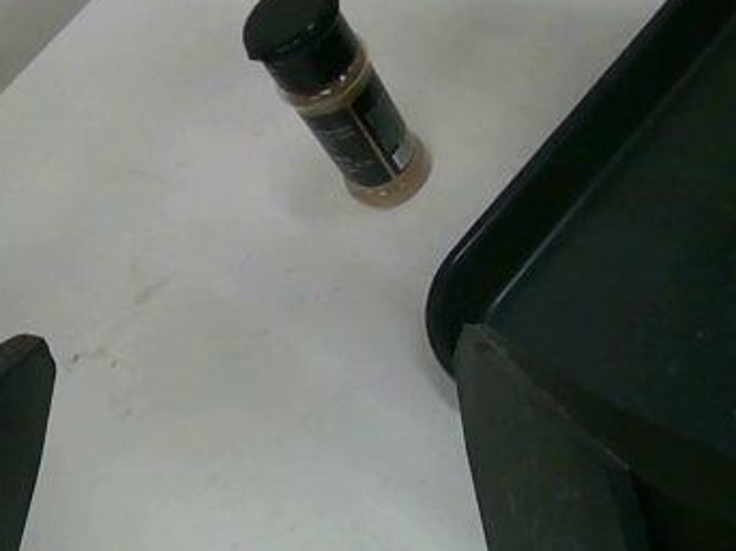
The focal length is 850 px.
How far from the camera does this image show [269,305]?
388mm

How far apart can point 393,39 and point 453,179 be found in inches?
4.33

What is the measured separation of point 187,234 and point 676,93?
241mm

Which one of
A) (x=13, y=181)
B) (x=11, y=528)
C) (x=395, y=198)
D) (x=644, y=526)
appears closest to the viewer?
(x=644, y=526)

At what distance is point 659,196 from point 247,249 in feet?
0.618

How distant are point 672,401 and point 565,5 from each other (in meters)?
0.210

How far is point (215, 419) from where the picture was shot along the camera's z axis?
0.366 metres

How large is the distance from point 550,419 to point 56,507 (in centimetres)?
33.2

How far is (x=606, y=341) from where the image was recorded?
31.2cm

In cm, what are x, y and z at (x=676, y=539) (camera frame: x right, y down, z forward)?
(2.4, 2.1, 7.0)

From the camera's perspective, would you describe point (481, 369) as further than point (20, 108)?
No

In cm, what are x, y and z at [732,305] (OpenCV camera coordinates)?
(12.4, 1.0, 30.2)

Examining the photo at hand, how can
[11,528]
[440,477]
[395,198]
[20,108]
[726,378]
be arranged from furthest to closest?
[20,108] → [395,198] → [440,477] → [726,378] → [11,528]

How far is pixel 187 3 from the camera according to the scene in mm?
561

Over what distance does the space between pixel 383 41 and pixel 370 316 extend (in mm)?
170

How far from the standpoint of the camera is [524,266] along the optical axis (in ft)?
1.113

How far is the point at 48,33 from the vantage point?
2.254 feet

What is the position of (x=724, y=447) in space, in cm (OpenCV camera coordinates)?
(11.1, 5.4, 27.8)

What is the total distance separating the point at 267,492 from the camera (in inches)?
13.27

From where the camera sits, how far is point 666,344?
30.3cm

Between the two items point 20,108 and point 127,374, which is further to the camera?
point 20,108

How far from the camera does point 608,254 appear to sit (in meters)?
0.330
